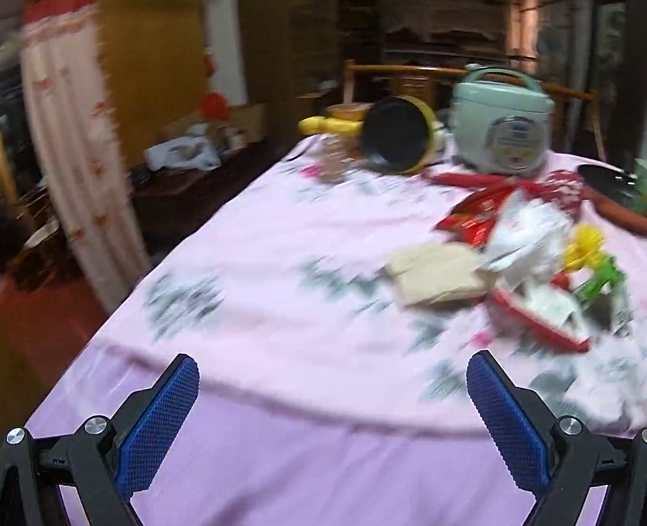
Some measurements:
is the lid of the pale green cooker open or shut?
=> shut
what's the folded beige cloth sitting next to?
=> It's next to a pile of crumpled plastic bags and wrappers.
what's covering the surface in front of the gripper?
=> a pink floral tablecloth
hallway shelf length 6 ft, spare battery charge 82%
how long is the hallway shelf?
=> 6 ft
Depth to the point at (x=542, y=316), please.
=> 24.4 cm, roughly.
